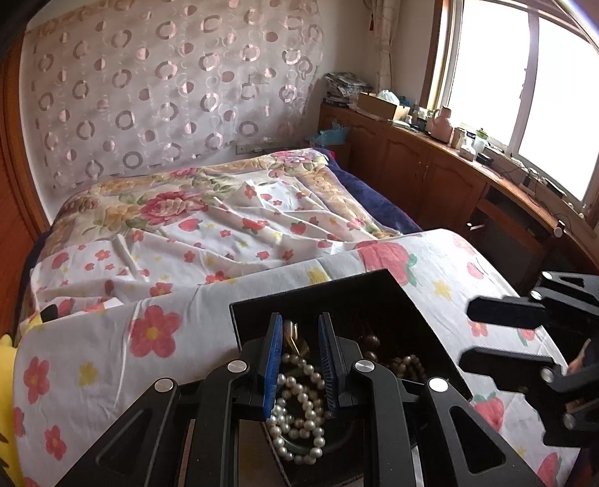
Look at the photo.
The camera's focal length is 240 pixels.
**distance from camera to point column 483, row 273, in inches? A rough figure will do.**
11 in

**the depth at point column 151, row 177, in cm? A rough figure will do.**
98 cm

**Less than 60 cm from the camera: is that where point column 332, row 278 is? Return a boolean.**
true

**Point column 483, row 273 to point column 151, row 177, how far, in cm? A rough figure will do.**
126 cm

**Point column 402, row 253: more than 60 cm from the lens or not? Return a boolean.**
false

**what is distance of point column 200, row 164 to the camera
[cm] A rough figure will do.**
173 cm

